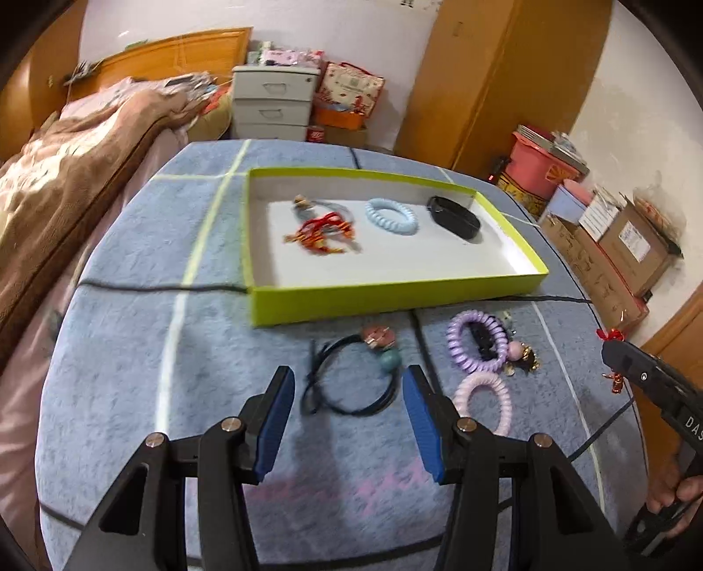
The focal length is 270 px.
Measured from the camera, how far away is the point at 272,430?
0.265ft

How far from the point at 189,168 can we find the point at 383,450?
34.4 centimetres

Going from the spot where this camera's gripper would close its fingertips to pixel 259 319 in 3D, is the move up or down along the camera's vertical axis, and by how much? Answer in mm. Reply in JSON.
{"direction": "up", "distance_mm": 25}

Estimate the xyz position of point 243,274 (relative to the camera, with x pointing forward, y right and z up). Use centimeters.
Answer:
(17.5, -7.1, 1.9)

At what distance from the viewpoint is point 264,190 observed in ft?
0.760

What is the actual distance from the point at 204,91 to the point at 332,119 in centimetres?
73.7

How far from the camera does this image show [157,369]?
120 millimetres

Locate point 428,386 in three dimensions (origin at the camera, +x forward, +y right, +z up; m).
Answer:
(0.101, 0.032, -0.033)

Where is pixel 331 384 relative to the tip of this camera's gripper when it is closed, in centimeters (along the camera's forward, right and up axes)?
(1.4, -0.9, -1.1)

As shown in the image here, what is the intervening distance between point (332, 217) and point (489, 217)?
211mm

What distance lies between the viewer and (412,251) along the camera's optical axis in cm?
23.2

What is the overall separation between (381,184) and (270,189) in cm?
11.4

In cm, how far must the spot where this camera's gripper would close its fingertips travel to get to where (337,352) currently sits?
2.8

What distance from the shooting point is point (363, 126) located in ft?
4.619

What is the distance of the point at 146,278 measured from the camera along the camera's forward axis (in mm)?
153

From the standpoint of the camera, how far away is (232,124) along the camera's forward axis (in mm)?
1014

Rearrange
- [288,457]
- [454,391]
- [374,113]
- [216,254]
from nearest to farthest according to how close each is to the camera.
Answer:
[288,457]
[454,391]
[216,254]
[374,113]

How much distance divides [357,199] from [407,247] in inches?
3.18

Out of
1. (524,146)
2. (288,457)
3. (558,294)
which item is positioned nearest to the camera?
(288,457)

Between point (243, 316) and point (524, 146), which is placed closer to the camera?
point (243, 316)

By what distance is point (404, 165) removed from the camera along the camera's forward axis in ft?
1.200

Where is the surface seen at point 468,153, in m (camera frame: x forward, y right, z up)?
(0.937, 0.511, 0.632)

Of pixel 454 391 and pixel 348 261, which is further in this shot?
pixel 348 261

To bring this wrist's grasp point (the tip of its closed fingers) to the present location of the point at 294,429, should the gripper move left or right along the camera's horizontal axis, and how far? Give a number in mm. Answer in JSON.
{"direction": "left", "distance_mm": 27}

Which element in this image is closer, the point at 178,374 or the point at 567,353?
the point at 178,374

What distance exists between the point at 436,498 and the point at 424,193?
11.56 inches

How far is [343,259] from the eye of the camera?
205 mm
